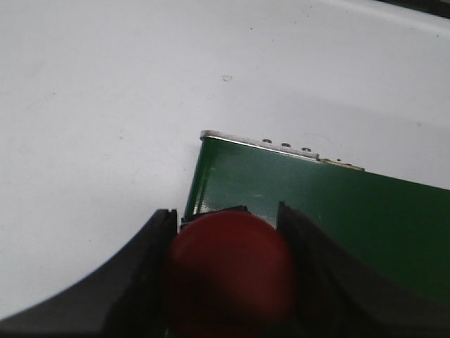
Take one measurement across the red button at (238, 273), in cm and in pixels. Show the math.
Physical size ≈ 3.8 cm
Edge pixels: (164, 273), (294, 273)
Size in the image = 294 - 164 = 130 px
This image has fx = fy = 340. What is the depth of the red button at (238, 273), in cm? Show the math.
Distance from the camera = focal length · physical size / size in the image = 340 · 3.8 / 130 = 9.9 cm
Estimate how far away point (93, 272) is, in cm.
8.1
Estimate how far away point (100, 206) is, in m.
0.286
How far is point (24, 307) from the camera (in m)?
0.267
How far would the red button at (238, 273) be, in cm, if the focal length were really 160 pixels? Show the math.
Distance from the camera = focal length · physical size / size in the image = 160 · 3.8 / 130 = 4.7 cm
